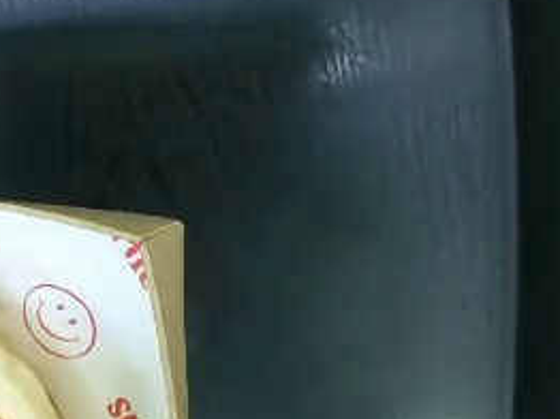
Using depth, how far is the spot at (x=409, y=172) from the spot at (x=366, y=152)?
The Euclidean distance from the spot at (x=409, y=172) to the spot at (x=366, y=152) measures 0.7 in.
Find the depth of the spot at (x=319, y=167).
The distance from the camera to the spot at (x=319, y=167) comes out to 10.9 in.
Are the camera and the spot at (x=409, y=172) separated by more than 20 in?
No.
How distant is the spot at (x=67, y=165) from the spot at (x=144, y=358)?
The distance separating the spot at (x=144, y=358) and the spot at (x=67, y=165) is roughly 5.7 in.
